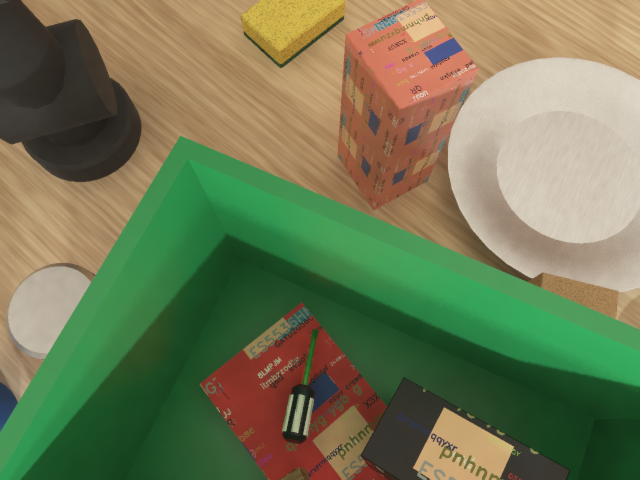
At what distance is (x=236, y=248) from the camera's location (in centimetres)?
48.2

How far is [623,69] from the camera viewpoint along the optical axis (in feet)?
1.946

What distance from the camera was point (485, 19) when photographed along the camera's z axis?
615mm

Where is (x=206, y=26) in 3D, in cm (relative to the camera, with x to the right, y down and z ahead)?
(-13.1, -24.7, 61.2)

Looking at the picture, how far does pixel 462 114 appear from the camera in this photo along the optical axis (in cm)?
55.1

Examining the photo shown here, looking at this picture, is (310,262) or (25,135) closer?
(310,262)

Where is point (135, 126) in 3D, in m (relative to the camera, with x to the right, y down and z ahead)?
(-0.190, -0.117, 0.546)

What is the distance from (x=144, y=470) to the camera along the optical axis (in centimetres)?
46.1

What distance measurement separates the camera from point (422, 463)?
36.3 cm

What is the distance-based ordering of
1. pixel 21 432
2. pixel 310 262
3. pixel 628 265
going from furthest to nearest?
pixel 628 265, pixel 310 262, pixel 21 432

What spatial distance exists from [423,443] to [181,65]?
46.6cm

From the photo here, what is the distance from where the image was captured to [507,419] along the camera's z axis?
47.4cm

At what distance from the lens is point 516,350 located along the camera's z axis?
38.2cm

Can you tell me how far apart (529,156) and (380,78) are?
0.259 m

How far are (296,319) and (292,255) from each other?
0.096 meters

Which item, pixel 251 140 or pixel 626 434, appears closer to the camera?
pixel 626 434

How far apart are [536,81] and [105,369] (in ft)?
1.661
